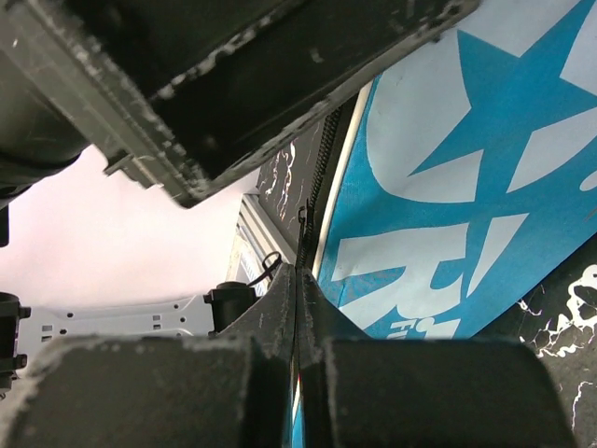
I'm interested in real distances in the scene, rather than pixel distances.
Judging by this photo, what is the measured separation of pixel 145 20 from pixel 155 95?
0.052 feet

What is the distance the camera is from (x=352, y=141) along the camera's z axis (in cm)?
12.4

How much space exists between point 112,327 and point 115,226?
13.09 inches

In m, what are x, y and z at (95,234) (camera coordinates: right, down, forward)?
(-0.385, 0.013, 0.675)

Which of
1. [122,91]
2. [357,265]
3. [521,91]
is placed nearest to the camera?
[122,91]

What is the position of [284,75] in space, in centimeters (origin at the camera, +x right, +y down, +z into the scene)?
(-0.4, -3.5, 8.2)

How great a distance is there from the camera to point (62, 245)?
2.158 ft

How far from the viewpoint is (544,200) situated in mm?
188

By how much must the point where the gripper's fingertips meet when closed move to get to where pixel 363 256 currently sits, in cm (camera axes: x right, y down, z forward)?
(2.9, -0.7, 1.4)

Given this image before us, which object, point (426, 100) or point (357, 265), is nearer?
point (426, 100)

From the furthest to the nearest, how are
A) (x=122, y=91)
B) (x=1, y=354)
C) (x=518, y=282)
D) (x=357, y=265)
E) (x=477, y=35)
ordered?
(x=1, y=354) → (x=518, y=282) → (x=357, y=265) → (x=477, y=35) → (x=122, y=91)

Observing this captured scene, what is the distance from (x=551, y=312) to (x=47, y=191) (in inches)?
27.58

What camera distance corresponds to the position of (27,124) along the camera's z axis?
10.4 cm

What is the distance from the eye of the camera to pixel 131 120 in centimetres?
7.3

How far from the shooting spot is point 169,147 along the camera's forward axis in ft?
0.252

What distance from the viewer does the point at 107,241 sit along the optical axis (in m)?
0.692

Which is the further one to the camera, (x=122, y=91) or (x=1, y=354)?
(x=1, y=354)

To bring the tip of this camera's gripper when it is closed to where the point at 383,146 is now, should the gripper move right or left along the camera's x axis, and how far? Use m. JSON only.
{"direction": "right", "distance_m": 0.031}

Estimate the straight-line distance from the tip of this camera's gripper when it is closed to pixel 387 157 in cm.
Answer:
5.8

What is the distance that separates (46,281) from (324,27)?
0.787 metres

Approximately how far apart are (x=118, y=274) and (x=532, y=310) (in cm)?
72.4

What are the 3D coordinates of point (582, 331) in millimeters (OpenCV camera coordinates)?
(182, 67, 235)

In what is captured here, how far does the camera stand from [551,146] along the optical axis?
6.41 inches

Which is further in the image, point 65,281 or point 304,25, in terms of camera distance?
point 65,281

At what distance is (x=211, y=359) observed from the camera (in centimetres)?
3.3

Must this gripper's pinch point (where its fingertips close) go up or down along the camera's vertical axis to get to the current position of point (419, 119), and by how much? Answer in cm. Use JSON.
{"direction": "up", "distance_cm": 5.8}

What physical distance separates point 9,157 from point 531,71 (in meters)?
0.180
